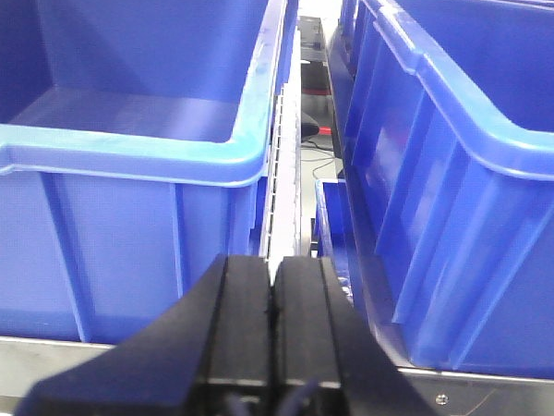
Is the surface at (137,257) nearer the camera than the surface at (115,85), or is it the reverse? The surface at (137,257)
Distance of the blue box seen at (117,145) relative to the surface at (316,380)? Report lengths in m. 0.169 m
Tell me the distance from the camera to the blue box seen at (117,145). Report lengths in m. 0.211 m
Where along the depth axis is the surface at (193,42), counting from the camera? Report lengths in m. 0.588 m
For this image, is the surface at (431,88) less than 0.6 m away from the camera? Yes
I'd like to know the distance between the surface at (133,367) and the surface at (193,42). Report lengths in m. 0.580 m
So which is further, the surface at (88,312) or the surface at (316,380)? The surface at (88,312)
